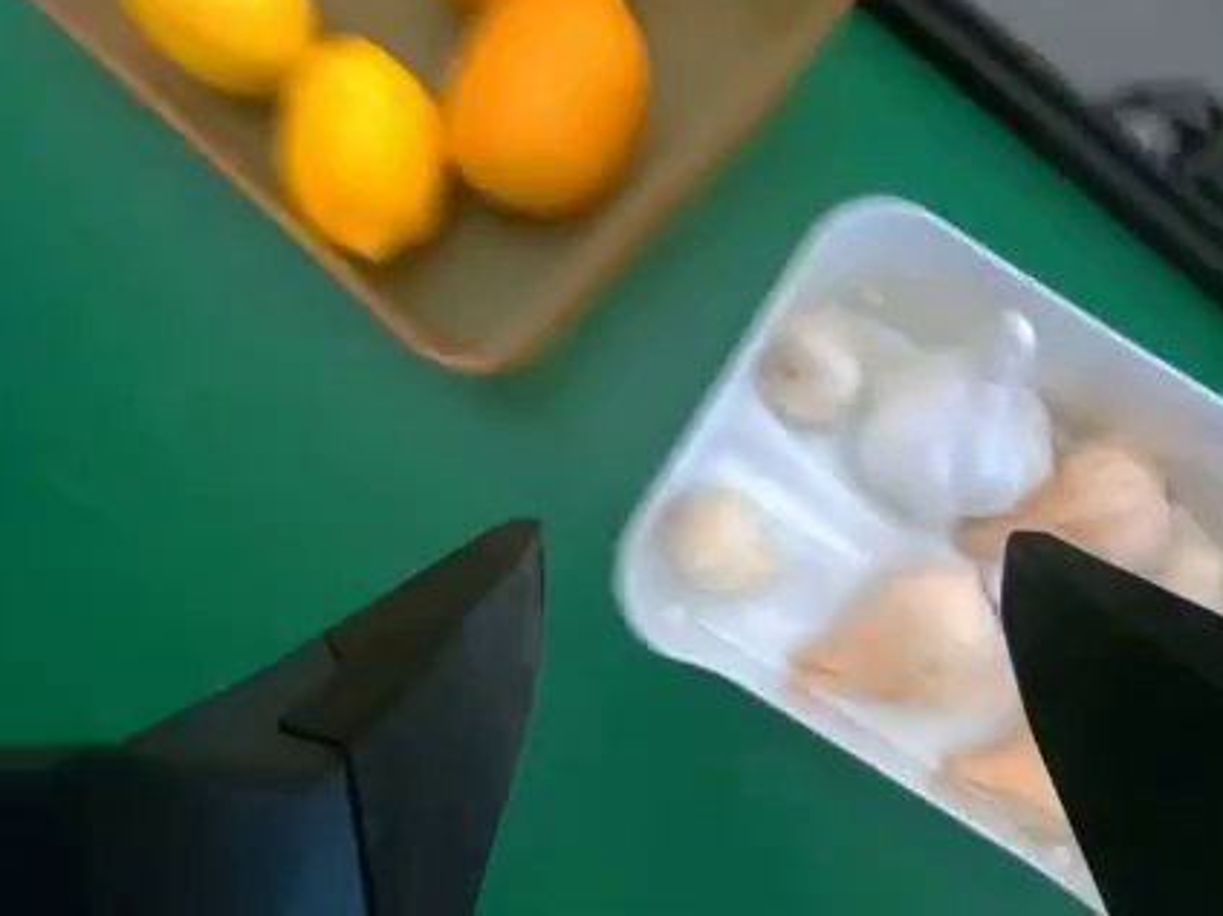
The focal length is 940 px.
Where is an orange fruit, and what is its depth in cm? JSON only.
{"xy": [550, 79], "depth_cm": 28.1}
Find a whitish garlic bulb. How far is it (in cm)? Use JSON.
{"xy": [715, 536], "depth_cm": 29.3}
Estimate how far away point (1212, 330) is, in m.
0.340
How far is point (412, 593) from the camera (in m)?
0.083
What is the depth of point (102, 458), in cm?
30.8
